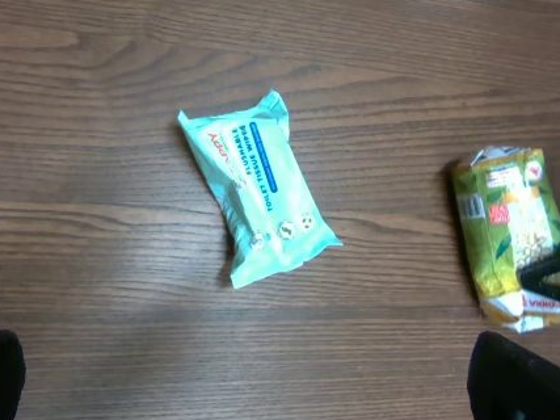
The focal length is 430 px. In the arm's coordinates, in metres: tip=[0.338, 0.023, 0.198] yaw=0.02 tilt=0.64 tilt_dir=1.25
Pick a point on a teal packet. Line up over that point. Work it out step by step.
Teal packet: at (239, 139)
Going straight down, the gripper lands at: (163, 295)
Gap right in the image ≈ 0.044 m
Gap up in the image ≈ 0.104 m
Image right, in the arm's axes = (cos(yaw), sin(yaw)) = (cos(0.02), sin(0.02)) = (1.000, 0.020)
Image up, in the arm's axes = (-sin(yaw), cos(yaw)) = (-0.020, 1.000)
Move = gap right × image right + gap up × image up = 0.044 × (1.000, 0.020) + 0.104 × (-0.020, 1.000) = (0.042, 0.105) m
Target = tip + move = (0.338, 0.023) + (0.042, 0.105) = (0.380, 0.128) m
Distance to move = √(0.042² + 0.105²) = 0.113 m
Lined up before the move (within 0.02 m)? 0.113 ≥ 0.02, so no
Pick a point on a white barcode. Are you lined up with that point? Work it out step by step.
White barcode: at (471, 209)
Going straight down, the gripper lands at: (163, 295)
Gap right in the image ≈ 0.231 m
Gap up in the image ≈ 0.065 m
Image right, in the arm's axes = (cos(yaw), sin(yaw)) = (cos(0.02), sin(0.02)) = (1.000, 0.020)
Image up, in the arm's axes = (-sin(yaw), cos(yaw)) = (-0.020, 1.000)
Move = gap right × image right + gap up × image up = 0.231 × (1.000, 0.020) + 0.065 × (-0.020, 1.000) = (0.230, 0.070) m
Target = tip + move = (0.338, 0.023) + (0.230, 0.070) = (0.568, 0.093) m
Distance to move = √(0.230² + 0.070²) = 0.240 m
Lined up (within 0.02 m)? 0.240 ≥ 0.02, so no
